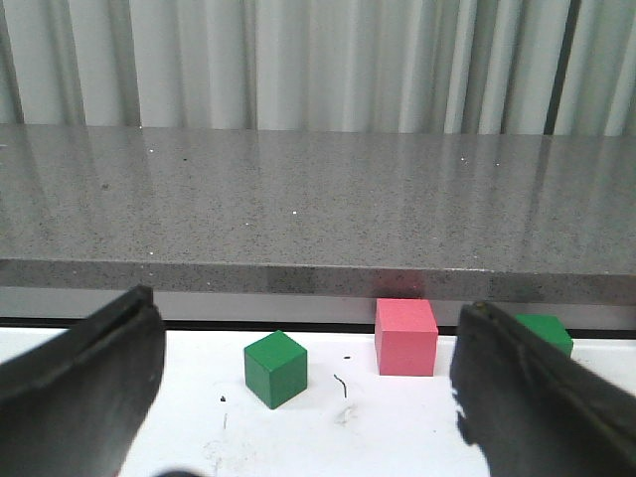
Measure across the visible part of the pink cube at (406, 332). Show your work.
Real size ≈ 8.2 cm
Opposite edges: (406, 299), (406, 375)
Size in pixels = 375 − 299 = 76 px
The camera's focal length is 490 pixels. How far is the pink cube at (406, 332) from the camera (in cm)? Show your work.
Depth = focal length × real size / size in pixels = 490 × 8.2 / 76 = 52.9 cm
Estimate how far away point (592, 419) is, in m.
0.069
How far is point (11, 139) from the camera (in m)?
1.050
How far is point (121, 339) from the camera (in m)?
0.088
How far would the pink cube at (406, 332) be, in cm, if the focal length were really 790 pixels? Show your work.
Depth = focal length × real size / size in pixels = 790 × 8.2 / 76 = 85.2 cm
